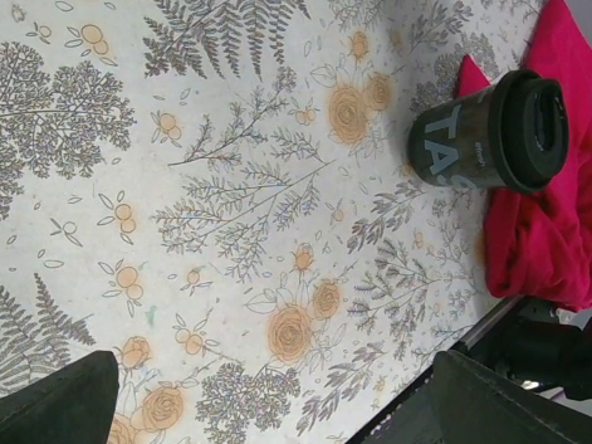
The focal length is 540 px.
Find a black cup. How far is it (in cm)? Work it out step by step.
Pixel: (488, 140)
Edges: (410, 132), (567, 132)
Span in pixels = 567 - 410 = 157 px
Physical span ≈ 11.8 cm
Distance = focal length · physical span / span in pixels = 540 · 11.8 / 157 = 40.6 cm
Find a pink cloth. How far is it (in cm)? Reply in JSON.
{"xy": [558, 257], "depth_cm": 55.0}
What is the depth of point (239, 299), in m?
0.36
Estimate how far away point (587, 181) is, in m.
0.57
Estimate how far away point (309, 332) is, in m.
0.40
